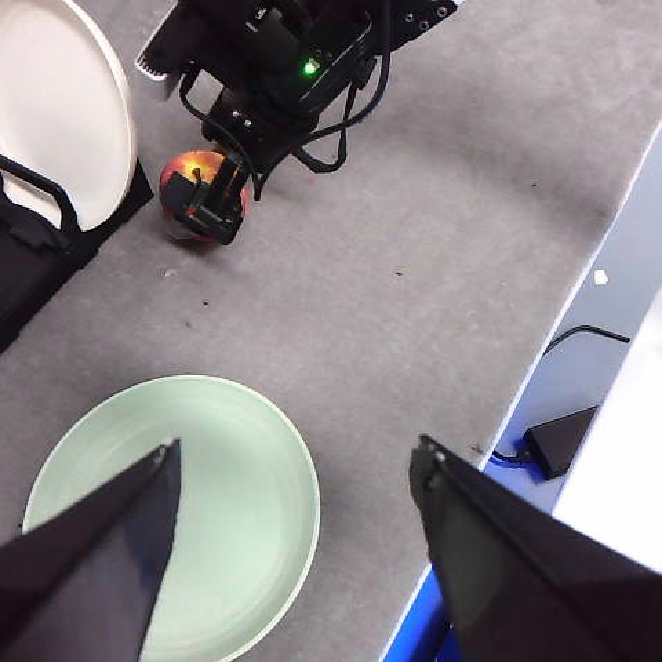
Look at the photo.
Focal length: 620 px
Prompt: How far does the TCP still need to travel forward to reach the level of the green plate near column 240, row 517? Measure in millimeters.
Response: 247 millimeters

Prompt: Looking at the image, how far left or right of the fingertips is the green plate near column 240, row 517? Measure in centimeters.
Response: 4.0 centimeters left

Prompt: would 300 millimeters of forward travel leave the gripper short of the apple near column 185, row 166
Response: yes

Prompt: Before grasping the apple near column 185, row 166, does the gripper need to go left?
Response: yes

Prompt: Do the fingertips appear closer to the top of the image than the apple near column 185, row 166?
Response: no

